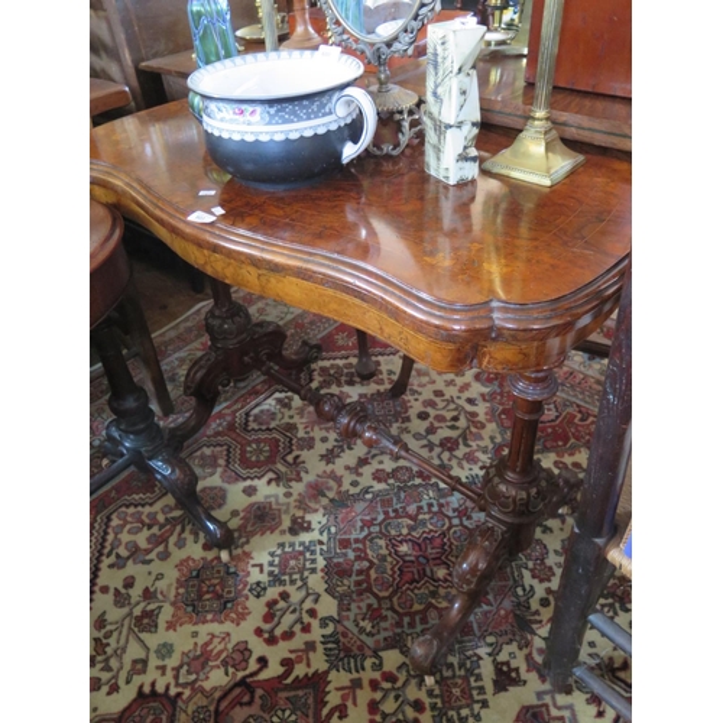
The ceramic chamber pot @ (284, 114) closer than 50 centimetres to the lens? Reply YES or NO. NO
